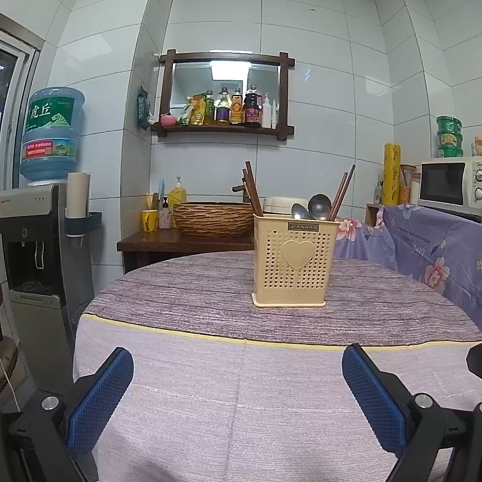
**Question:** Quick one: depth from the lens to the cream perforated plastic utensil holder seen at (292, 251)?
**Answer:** about 421mm

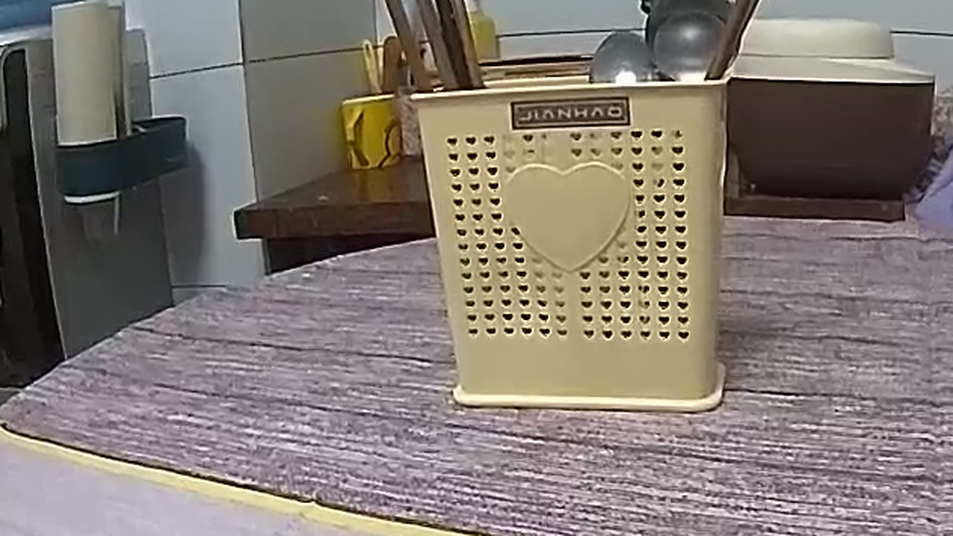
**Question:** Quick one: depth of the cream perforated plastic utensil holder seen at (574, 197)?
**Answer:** about 410mm

